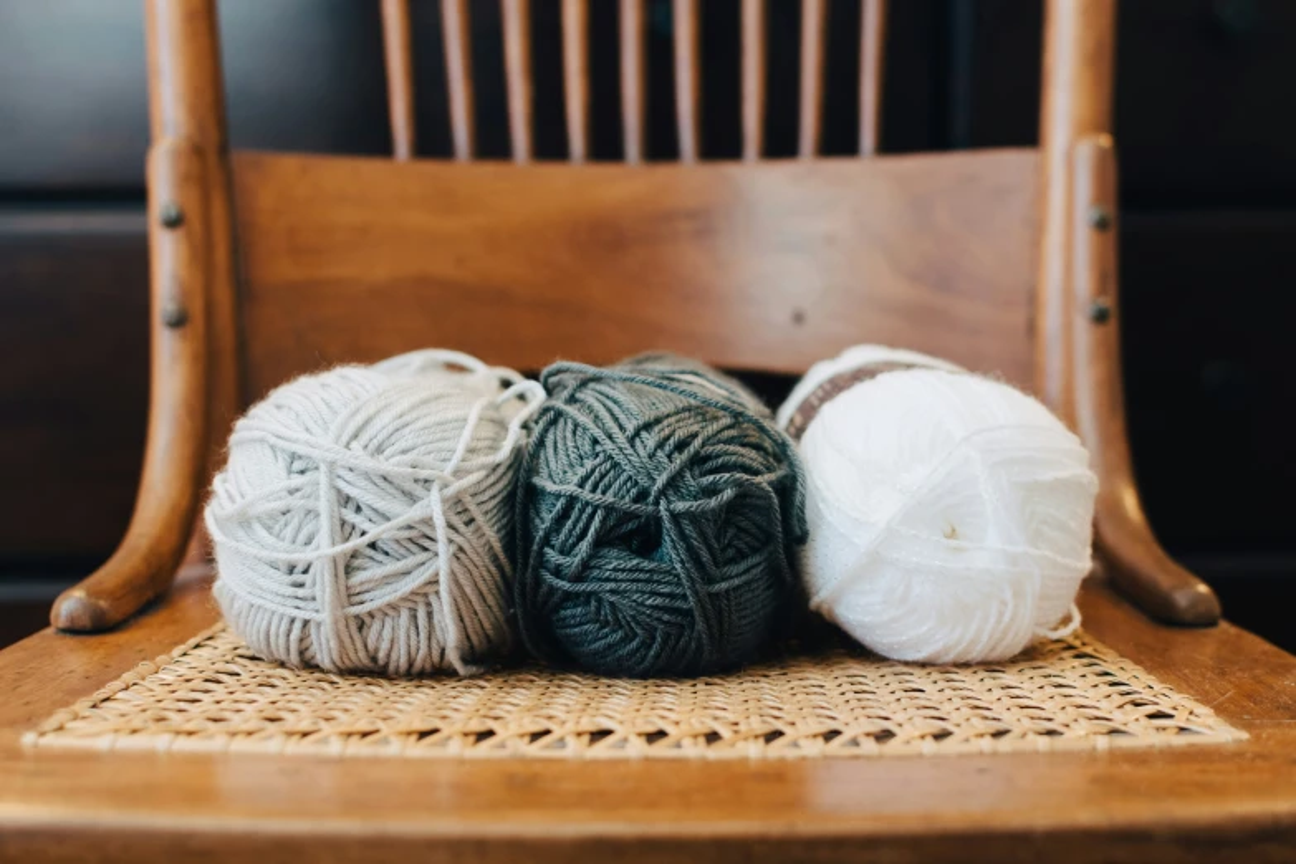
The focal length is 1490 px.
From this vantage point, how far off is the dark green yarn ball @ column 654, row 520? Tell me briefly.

I'd say 0.478 metres.

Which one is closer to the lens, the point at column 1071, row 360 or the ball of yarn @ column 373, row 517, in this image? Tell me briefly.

I'd say the ball of yarn @ column 373, row 517.

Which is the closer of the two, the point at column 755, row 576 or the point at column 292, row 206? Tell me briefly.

the point at column 755, row 576

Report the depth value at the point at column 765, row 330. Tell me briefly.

I'd estimate 0.676 metres.

